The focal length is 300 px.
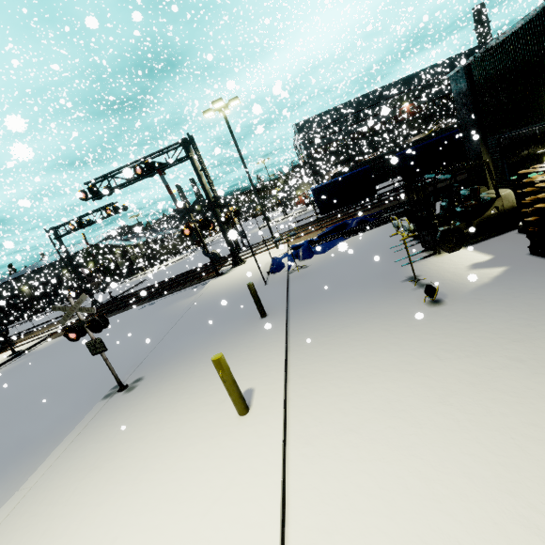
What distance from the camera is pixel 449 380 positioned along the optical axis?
14.1 ft

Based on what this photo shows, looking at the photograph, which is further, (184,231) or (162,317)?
(184,231)

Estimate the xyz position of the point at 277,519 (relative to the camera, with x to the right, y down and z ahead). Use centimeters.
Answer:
(6, 269, 328)

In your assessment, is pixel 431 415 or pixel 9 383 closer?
pixel 431 415

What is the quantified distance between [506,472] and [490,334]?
8.21 feet

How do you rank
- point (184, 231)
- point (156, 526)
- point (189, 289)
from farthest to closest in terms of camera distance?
point (189, 289), point (184, 231), point (156, 526)

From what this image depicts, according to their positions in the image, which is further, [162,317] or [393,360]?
[162,317]

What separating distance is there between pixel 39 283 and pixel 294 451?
70018 mm

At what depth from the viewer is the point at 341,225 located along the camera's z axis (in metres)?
18.2

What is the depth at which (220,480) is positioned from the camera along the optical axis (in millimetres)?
4090

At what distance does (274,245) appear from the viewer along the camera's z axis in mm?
22346

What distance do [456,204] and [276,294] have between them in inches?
261

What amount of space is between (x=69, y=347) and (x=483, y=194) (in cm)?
2202

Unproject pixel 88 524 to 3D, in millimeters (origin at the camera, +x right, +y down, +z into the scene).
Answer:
(-2568, 3538, 4319)

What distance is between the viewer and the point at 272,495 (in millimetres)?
3572

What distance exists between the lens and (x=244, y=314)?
1043 centimetres

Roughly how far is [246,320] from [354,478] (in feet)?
21.4

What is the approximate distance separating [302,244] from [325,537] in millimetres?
14484

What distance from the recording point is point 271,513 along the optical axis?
11.1ft

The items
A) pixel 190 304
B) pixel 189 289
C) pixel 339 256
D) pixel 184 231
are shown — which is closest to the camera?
pixel 339 256

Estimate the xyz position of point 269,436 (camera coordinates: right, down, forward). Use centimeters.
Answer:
(-4, 245, 450)

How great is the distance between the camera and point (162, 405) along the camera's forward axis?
669cm

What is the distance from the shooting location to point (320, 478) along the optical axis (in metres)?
3.69
